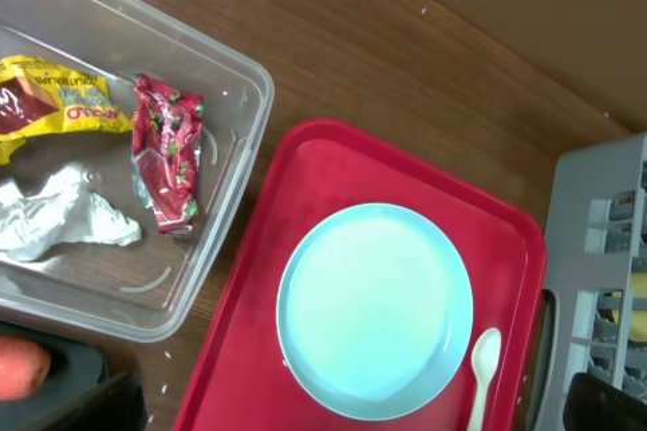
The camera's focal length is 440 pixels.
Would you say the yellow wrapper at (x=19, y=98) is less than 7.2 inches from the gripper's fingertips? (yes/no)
No.
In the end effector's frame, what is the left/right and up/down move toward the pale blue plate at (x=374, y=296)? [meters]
To center the pale blue plate at (x=374, y=296) on the tool axis, the gripper moves 0.01 meters right and 0.15 meters down.
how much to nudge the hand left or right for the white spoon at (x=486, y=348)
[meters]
Roughly 0.13 meters right for the white spoon at (x=486, y=348).
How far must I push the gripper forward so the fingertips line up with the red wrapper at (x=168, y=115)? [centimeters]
27 centimeters or so.
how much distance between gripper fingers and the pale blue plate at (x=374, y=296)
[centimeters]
It's 30 centimeters.
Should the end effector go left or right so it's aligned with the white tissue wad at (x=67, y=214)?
Left, I think.
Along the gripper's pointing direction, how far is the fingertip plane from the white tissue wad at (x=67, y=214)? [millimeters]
206 millimeters along the approach axis.
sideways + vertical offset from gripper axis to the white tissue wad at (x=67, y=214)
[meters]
In the gripper's own frame, pointing the fingers straight at the white tissue wad at (x=67, y=214) calls for a shift of 0.20 meters left and 0.04 meters down.
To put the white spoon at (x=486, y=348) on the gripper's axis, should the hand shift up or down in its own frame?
For pointing at the white spoon at (x=486, y=348), the required vertical shift in the gripper's own frame is down.
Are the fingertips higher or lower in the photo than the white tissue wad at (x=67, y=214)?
In the photo, the fingertips appear lower than the white tissue wad at (x=67, y=214).
